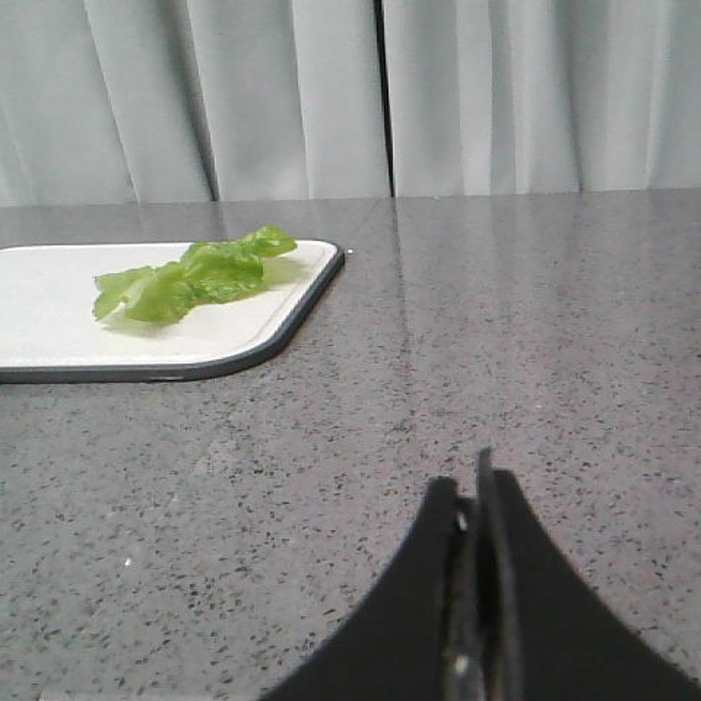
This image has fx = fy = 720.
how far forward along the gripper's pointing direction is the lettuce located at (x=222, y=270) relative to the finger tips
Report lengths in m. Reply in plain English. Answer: Estimated 0.367 m.
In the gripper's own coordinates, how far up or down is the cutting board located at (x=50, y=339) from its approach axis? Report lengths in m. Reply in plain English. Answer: Move 0.082 m down.
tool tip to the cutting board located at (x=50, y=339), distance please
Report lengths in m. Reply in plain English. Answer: It measures 0.397 m.
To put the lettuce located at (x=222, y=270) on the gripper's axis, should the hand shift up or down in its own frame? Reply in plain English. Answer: Move the gripper down.
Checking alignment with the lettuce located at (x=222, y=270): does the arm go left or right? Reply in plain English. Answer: I'm going with left.
